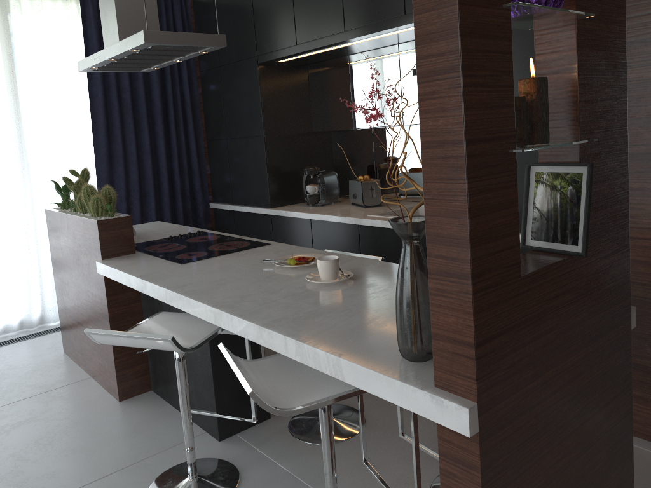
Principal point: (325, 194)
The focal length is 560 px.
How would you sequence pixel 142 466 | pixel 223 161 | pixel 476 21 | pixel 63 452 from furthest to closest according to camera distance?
1. pixel 223 161
2. pixel 63 452
3. pixel 142 466
4. pixel 476 21

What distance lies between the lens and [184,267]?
2.54 metres

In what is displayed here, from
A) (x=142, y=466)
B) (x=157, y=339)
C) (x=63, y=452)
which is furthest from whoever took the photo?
(x=63, y=452)

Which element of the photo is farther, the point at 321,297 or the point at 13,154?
the point at 13,154

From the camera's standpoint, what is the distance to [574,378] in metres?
1.38

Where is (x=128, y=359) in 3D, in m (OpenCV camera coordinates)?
(-1.04, 0.87, 2.96)

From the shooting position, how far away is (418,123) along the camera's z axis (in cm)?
373

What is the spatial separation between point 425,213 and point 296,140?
11.1 feet

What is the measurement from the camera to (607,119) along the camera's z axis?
1.44 metres

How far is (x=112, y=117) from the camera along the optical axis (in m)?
4.55

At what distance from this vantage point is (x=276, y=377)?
63.4 inches

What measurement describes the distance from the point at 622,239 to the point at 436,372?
71 centimetres

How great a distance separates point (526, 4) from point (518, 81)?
0.18 metres

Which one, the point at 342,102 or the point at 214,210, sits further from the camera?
the point at 214,210

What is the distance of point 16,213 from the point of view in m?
4.19

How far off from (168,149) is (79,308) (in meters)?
1.94

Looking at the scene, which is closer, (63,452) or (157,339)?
(157,339)

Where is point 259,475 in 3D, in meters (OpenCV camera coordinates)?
(-0.26, 1.11, 2.20)

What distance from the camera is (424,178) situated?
1148 millimetres

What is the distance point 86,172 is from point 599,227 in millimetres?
2832

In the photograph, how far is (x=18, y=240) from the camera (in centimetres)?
421

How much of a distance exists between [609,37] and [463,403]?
0.98 meters

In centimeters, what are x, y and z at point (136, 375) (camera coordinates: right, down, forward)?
(-101, 97, 298)
